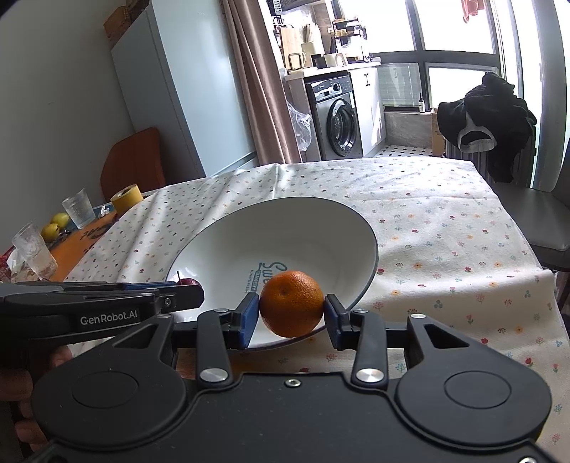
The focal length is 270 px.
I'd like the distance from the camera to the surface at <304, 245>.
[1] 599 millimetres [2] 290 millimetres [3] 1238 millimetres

2

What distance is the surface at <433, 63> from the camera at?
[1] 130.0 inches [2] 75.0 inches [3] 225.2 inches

2

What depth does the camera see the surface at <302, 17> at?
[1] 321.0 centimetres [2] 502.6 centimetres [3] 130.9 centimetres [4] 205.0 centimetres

4

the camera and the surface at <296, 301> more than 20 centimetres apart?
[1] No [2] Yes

1

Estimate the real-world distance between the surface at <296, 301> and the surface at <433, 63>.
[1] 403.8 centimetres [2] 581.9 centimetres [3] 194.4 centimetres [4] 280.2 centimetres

4

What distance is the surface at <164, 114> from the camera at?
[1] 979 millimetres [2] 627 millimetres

1

